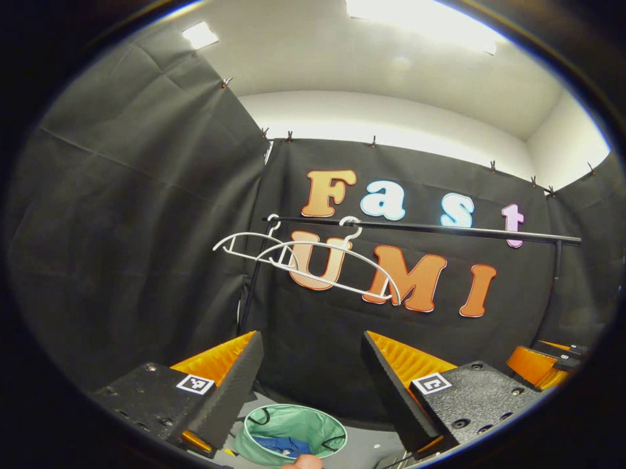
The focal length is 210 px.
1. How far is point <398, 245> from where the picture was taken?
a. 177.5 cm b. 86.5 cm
b
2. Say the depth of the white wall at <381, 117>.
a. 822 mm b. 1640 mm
b
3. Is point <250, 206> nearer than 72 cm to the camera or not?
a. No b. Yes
a
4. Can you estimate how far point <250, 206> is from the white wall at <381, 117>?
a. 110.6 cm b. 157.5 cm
b
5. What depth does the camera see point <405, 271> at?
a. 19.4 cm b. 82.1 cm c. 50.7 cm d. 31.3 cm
b
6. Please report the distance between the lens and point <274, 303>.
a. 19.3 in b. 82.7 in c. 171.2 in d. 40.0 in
d
